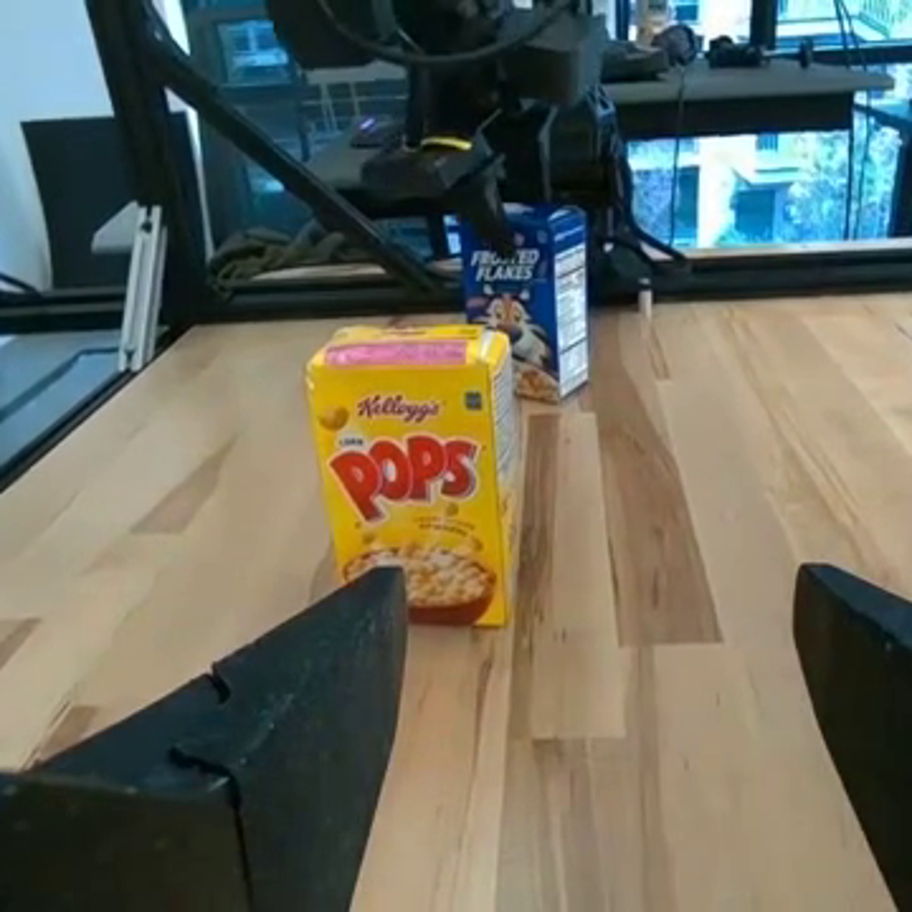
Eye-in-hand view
With the yellow box at (411, 406) as reference, camera depth of the blue cereal box at (525, 287): farther.
With respect to the blue cereal box at (525, 287), the fingertips show up on the right side of the frame.
Best lateral move for the gripper to clear the yellow box at (411, 406): right.
